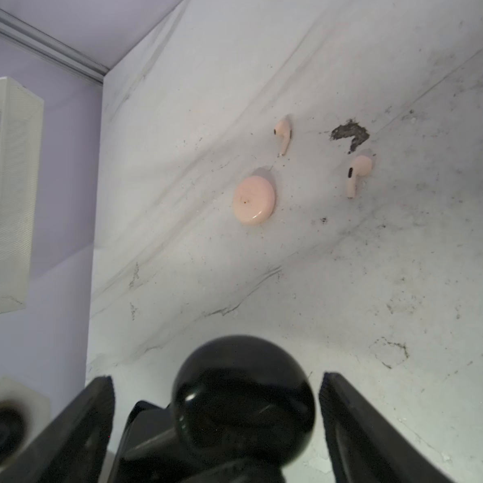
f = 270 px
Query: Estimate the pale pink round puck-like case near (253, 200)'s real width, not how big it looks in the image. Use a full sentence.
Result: The span of the pale pink round puck-like case near (253, 200) from edge to edge is 4.6 centimeters.
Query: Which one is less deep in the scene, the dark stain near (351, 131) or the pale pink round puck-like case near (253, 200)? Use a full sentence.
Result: In the depth comparison of the dark stain near (351, 131) and the pale pink round puck-like case near (253, 200), the closer one is the dark stain.
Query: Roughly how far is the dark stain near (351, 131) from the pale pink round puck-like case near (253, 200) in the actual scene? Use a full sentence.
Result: The distance of the dark stain near (351, 131) from the pale pink round puck-like case near (253, 200) is about 10.4 centimeters.
